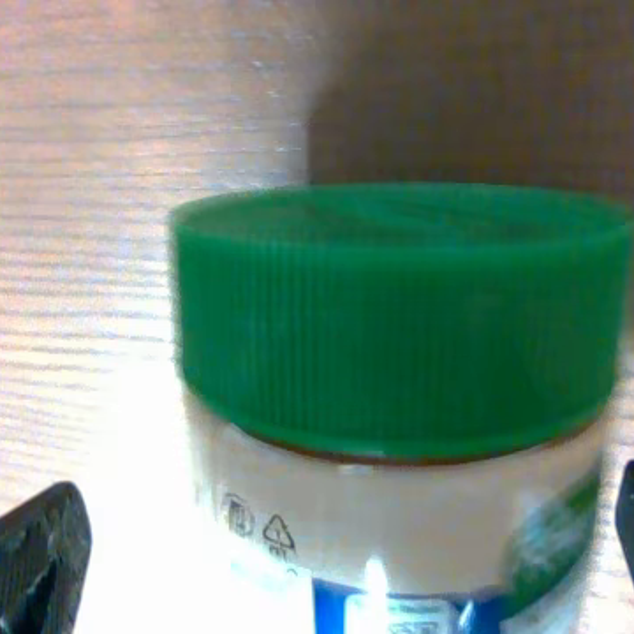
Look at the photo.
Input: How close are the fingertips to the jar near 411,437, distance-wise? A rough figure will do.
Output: Around 0.04 metres to the jar near 411,437.
